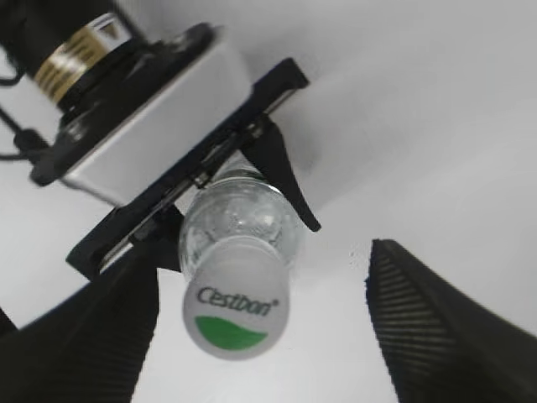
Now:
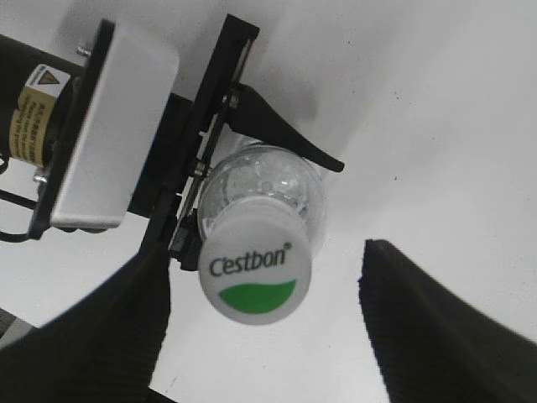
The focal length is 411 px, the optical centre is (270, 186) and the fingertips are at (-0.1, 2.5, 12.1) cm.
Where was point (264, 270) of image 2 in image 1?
[245, 314]
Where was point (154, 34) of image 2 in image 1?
[239, 59]
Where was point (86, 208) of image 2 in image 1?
[103, 180]
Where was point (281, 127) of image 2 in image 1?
[286, 172]
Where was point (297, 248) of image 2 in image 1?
[282, 306]
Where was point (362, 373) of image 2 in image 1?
out of view
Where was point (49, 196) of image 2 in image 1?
[74, 153]
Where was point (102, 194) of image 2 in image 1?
[124, 174]
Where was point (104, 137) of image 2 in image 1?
[152, 129]
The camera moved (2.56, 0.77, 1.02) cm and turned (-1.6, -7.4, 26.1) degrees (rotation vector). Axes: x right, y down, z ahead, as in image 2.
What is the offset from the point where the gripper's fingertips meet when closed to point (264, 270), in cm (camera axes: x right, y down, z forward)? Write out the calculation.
Match in image 1: (245, 314)
Lens distortion: small
Corrected for the turn = (245, 314) rotated by (1.6, 7.4, -26.1) degrees = (353, 289)
Disparity in x = 353 - 264 = 89 px
Pixels from centre = 353 - 270 = 83 px
Depth = (focal length * move right - pixels from centre * move ahead) / disparity = (411 * 2.56 - 83 * 1.02) / 89 = (1052.16 - 84.66) / 89 = 967.5 / 89 = 10.9 cm
Right of the camera = (x - centre x) * depth / focal length = (264 - 270) * 10.9 / 411 = -0.2 cm
Down from the camera = (y - centre y) * depth / focal length = (270 - 186) * 10.9 / 411 = 2.2 cm
Offset = (right, down, depth) - fingertips = (-0.2, 2.2, 10.9) - (-0.1, 2.5, 12.1) = (-0.1, -0.3, -1.2) cm
Between the fingers? yes
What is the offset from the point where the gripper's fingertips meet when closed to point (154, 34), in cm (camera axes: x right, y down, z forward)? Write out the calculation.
Match in image 1: (239, 59)
Lens distortion: small
Corrected for the turn = (239, 59) rotated by (1.6, 7.4, -26.1) degrees = (235, 63)
Disparity in x = 235 - 154 = 81 px
Pixels from centre = 235 - 270 = -35 px
Depth = (focal length * move right - pixels from centre * move ahead) / disparity = (411 * 2.56 - (-35) * 1.02) / 81 = (1052.16 - (-35.7)) / 81 = 1087.86 / 81 = 13.4 cm
Right of the camera = (x - centre x) * depth / focal length = (154 - 270) * 13.4 / 411 = -3.8 cm
Down from the camera = (y - centre y) * depth / focal length = (34 - 186) * 13.4 / 411 = -5.0 cm
Offset = (right, down, depth) - fingertips = (-3.8, -5.0, 13.4) - (-0.1, 2.5, 12.1) = (-3.7, -7.5, 1.3) cm
Between the fingers? no
